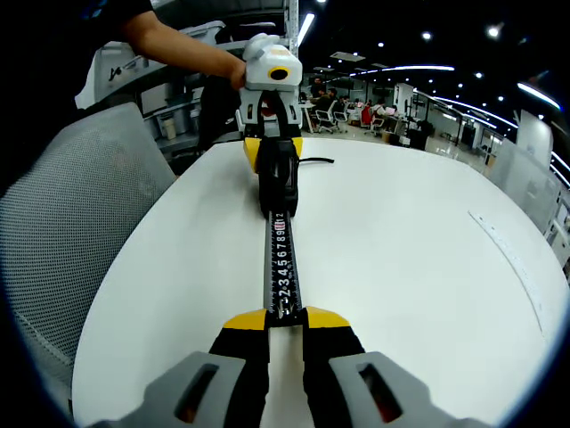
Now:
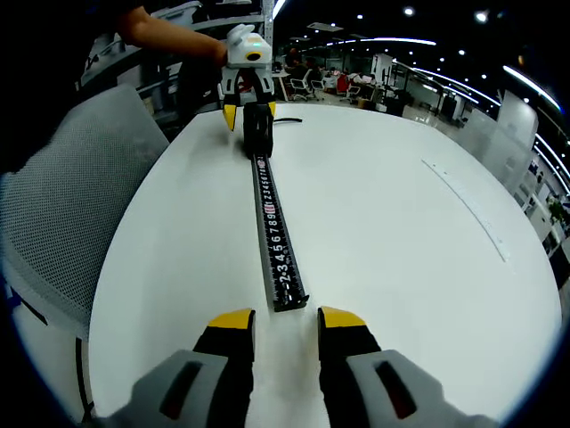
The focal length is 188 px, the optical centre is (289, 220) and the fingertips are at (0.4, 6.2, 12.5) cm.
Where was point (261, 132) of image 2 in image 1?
[281, 181]
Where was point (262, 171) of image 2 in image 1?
[279, 233]
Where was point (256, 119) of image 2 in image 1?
[272, 165]
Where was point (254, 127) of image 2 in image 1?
[270, 173]
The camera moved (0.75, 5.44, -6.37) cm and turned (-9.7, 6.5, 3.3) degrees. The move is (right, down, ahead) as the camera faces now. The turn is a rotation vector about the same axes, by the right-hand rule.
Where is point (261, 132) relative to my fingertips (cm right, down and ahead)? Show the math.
In image 1: (281, 181)
Lens distortion: too large to triangulate
Depth ≈ 25.9 cm
Right of the camera ≈ -4.2 cm
Down from the camera ≈ -13.2 cm
Offset = (right, down, depth) − fingertips = (-4.2, -13.2, 25.9) − (0.4, 6.2, 12.5) = (-4.6, -19.4, 13.4) cm
Between the fingers? no
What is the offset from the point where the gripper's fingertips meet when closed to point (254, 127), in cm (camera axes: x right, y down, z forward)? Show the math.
In image 1: (270, 173)
Lens distortion: too large to triangulate
Depth ≈ 25.5 cm
Right of the camera ≈ -5.3 cm
Down from the camera ≈ -14.0 cm
Offset = (right, down, depth) − fingertips = (-5.3, -14.0, 25.5) − (0.4, 6.2, 12.5) = (-5.7, -20.2, 13.0) cm
Between the fingers? no
